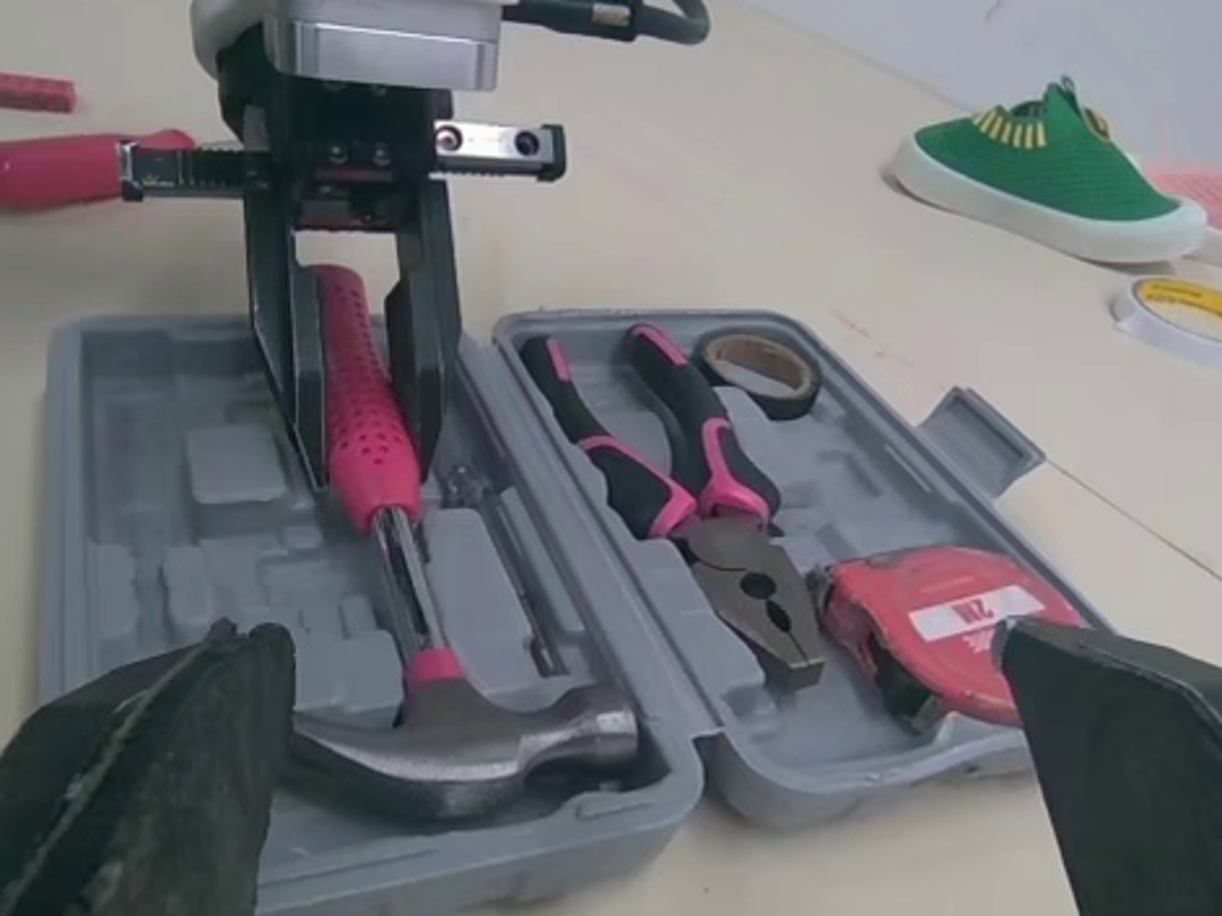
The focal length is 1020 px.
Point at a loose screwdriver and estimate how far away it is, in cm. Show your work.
Location: (66, 172)
Opposite edges: (82, 137), (88, 204)
Size in pixels = sqrt((88 - 82)^2 + (204 - 137)^2) = 67 px
True size: about 2.5 cm
Distance = focal length * true size / size in pixels = 1020 * 2.5 / 67 = 38.1 cm
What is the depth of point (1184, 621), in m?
0.284
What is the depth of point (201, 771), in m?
0.074
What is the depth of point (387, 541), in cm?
23.1
